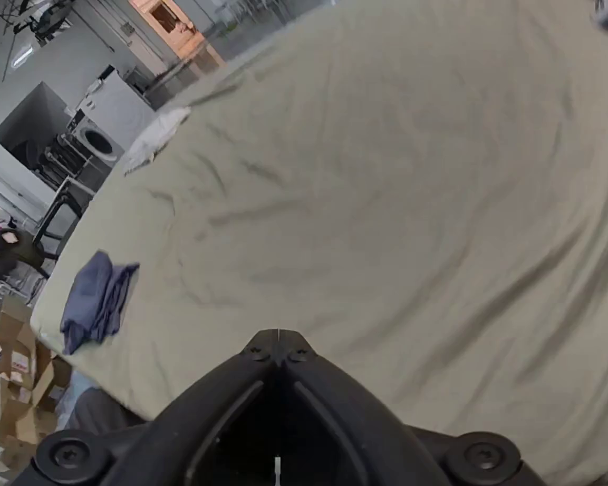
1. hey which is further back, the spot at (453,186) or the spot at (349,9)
The spot at (349,9)
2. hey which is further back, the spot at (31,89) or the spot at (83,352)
The spot at (31,89)
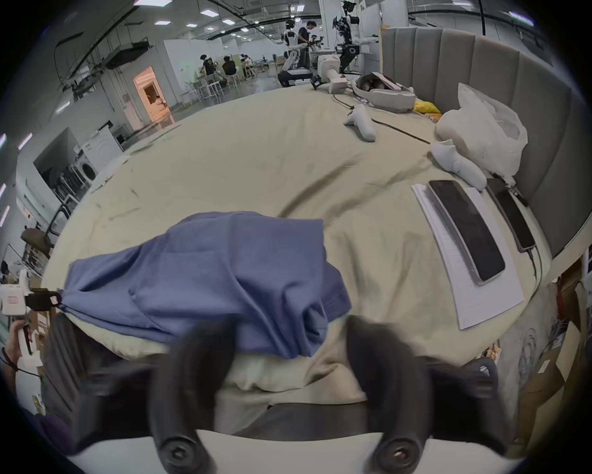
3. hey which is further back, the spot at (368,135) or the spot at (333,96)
The spot at (333,96)
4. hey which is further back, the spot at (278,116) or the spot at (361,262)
The spot at (278,116)
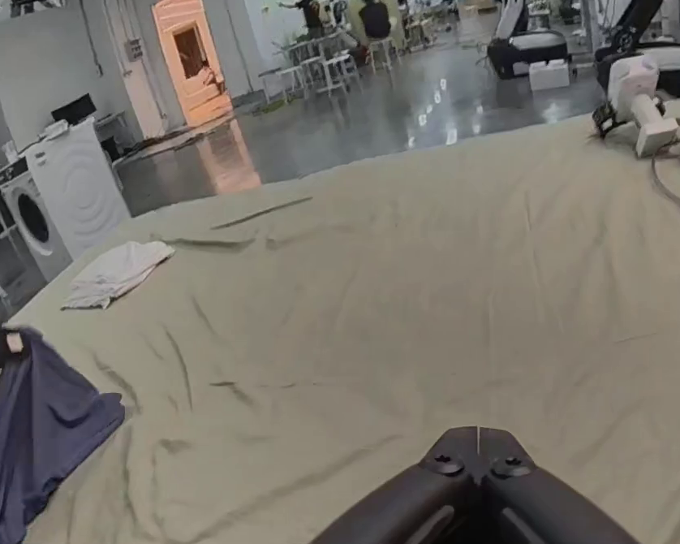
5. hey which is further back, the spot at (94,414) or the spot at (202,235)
The spot at (202,235)
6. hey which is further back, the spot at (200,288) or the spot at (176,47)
The spot at (176,47)
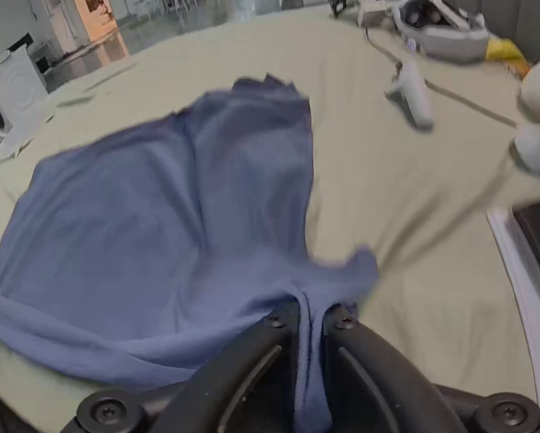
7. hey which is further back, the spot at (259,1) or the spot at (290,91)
The spot at (259,1)
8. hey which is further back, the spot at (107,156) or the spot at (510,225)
The spot at (107,156)
